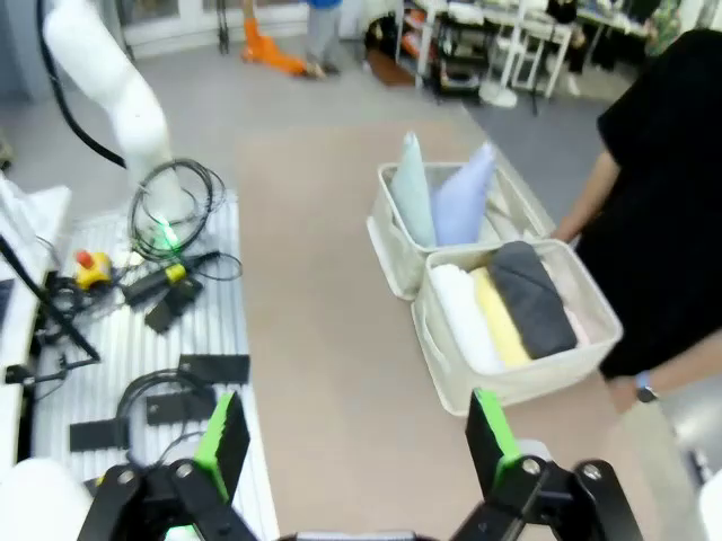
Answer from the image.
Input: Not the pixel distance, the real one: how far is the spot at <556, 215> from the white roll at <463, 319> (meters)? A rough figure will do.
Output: 2.02 meters.
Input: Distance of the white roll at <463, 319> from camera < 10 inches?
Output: No.
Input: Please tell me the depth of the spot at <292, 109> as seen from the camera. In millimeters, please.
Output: 2744 millimeters.
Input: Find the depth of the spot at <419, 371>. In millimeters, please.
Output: 646 millimeters.
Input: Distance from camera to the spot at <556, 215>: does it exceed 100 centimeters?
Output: Yes.
